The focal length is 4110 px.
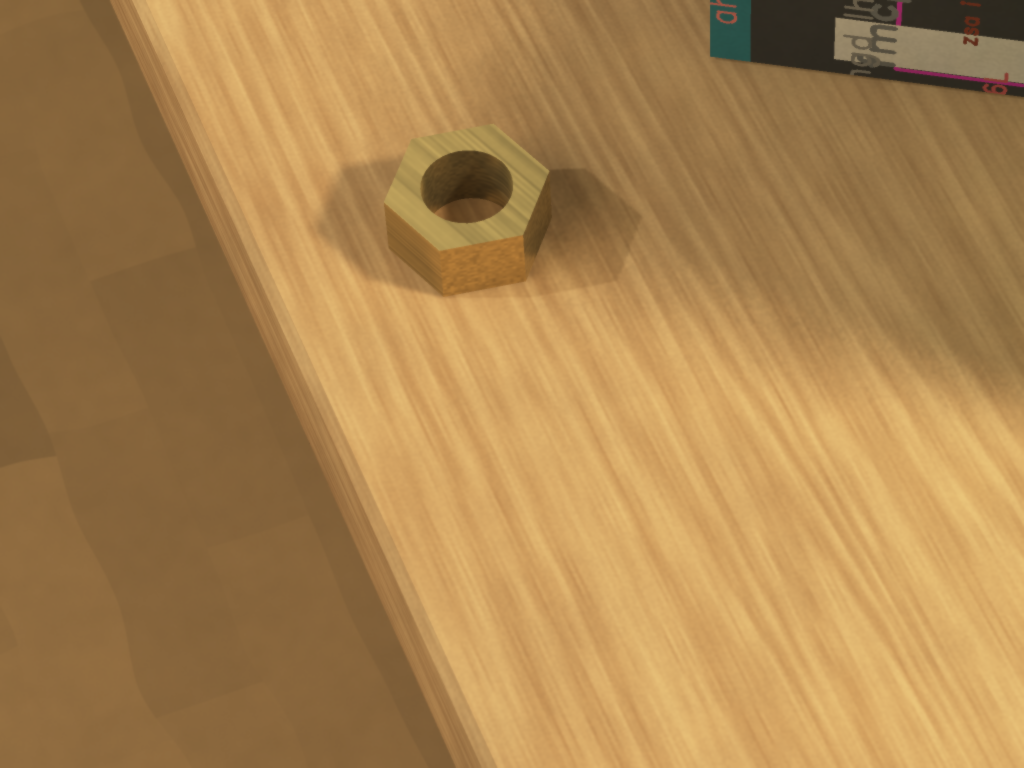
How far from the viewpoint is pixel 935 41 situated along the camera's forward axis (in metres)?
0.735

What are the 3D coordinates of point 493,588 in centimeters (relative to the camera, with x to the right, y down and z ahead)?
(-0.3, 3.4, 68.7)

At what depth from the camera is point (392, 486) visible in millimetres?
700

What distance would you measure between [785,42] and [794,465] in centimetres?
8.8

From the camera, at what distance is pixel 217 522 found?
1562 mm

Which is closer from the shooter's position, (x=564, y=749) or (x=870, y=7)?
(x=564, y=749)

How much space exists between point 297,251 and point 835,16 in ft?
0.344

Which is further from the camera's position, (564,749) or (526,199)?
(526,199)

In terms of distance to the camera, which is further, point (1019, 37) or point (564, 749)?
point (1019, 37)

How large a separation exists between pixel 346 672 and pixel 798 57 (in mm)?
799

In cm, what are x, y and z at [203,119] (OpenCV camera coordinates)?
(-5.6, -4.8, 74.9)

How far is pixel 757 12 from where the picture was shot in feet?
2.424

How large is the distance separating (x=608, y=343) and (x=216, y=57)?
0.098m

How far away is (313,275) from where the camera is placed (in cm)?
72.7

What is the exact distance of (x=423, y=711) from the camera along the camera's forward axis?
150.9 cm

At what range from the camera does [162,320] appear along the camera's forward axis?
5.311ft

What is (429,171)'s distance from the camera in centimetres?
72.4

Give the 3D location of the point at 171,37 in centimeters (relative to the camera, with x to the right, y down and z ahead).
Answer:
(-6.3, -6.4, 76.0)

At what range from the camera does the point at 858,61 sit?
2.441ft

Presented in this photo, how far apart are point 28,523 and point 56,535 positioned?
0.041 feet
